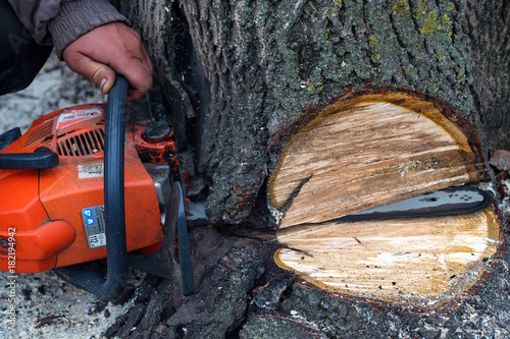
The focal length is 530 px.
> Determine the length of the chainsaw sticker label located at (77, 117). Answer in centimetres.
5.4cm
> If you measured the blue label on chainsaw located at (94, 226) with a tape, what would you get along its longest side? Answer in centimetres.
4.7cm
